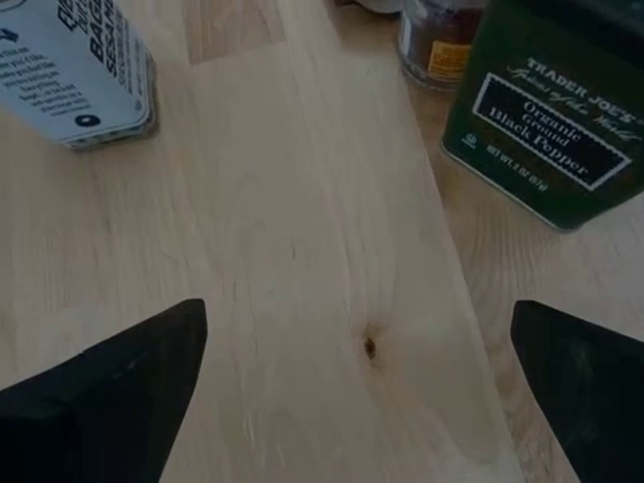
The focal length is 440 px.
* **jaws-to-green tin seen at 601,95 translation:** Right: 0.053 m, up: 0.054 m, forward: 0.007 m.
* **end effector centering move for the small jar seen at 440,22:** Right: 0.028 m, up: 0.076 m.
* **the small jar seen at 440,22 camera range:** 0.139 m.
